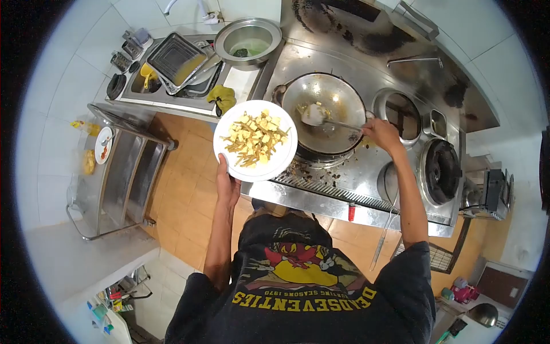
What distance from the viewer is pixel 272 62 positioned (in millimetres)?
665

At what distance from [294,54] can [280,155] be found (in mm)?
562

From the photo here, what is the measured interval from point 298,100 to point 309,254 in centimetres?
53.5

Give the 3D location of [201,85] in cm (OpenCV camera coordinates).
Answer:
(-43.2, -44.3, 76.0)

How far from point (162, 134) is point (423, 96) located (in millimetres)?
1997

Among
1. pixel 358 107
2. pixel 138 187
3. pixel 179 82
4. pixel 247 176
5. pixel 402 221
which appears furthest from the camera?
pixel 138 187

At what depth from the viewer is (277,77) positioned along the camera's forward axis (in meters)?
0.702

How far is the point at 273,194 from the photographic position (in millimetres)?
647

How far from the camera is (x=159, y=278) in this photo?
1363mm

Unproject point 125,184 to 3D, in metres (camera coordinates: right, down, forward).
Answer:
(-1.126, 0.092, 0.848)

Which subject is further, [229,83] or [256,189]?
[229,83]

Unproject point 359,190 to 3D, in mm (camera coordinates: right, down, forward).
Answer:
(316, 82, 697)

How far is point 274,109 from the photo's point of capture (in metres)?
0.472

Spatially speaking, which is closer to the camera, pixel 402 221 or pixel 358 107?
pixel 402 221

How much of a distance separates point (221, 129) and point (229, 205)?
0.202 metres

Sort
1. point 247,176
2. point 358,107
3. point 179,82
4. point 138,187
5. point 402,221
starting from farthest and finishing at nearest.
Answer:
point 138,187 > point 179,82 > point 358,107 > point 247,176 > point 402,221

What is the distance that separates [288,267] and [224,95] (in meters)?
0.691

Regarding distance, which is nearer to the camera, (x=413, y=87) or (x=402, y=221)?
(x=402, y=221)

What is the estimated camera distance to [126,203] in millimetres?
888

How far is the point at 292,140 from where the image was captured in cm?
46.9

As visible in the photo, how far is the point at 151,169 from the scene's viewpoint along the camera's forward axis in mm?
1152

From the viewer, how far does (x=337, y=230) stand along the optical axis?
4.680ft

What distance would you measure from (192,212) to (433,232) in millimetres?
1765
